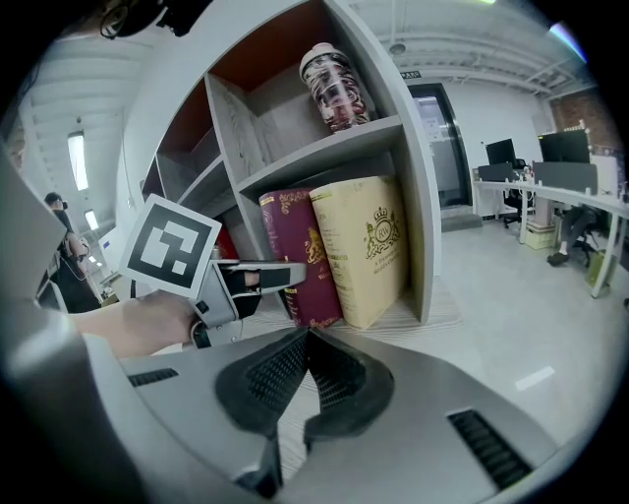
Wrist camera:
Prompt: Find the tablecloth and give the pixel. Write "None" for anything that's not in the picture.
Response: None

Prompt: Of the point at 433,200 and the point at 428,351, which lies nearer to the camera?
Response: the point at 428,351

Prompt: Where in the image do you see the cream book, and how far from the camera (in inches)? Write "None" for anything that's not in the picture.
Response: 369,246, 7.8 inches

